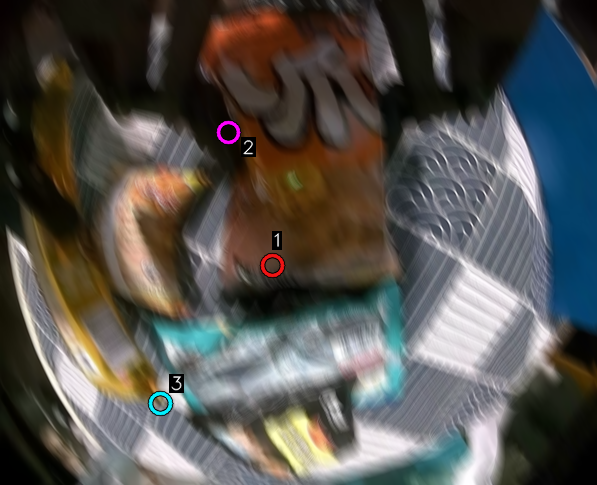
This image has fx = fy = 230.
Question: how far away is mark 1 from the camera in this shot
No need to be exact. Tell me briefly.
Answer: The photo places mark 1 at a depth of 8 centimetres.

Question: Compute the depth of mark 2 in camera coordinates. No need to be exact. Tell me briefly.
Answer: Measured from the camera, mark 2 is 8 centimetres away.

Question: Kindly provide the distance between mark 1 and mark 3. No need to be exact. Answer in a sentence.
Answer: Taking depth into account, mark 1 and mark 3 are 19 centimetres apart.

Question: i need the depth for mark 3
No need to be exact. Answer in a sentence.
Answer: From where the picture was taken, mark 3 is about 13 centimetres away.

